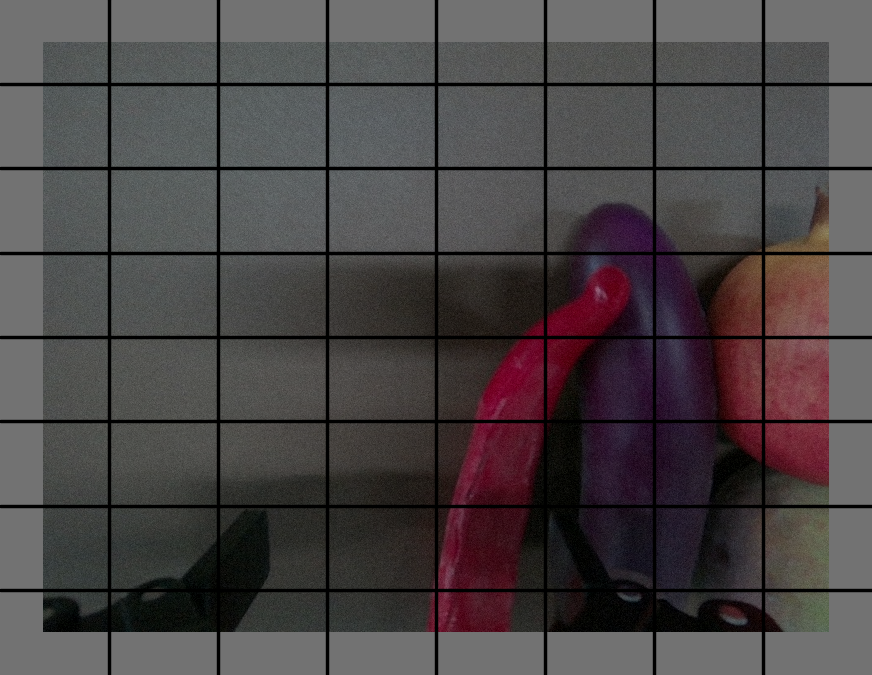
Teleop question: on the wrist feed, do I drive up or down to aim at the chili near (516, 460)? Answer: up
